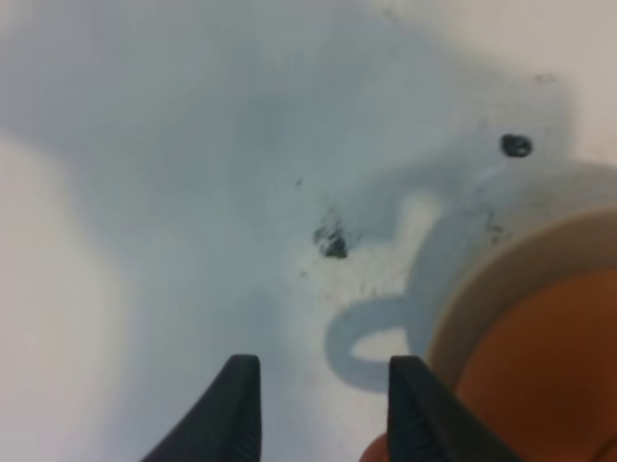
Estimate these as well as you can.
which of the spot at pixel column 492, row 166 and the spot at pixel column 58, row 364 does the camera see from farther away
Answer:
the spot at pixel column 58, row 364
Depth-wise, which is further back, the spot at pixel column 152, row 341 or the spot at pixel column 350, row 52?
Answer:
the spot at pixel column 152, row 341
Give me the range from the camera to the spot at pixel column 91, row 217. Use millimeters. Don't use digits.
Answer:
one hundred eighty-two millimetres
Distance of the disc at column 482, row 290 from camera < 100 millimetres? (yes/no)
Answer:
no
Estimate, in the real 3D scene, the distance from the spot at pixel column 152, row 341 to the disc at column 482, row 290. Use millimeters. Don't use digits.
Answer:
one hundred four millimetres
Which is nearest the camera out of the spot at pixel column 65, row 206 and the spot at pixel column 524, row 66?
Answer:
the spot at pixel column 524, row 66
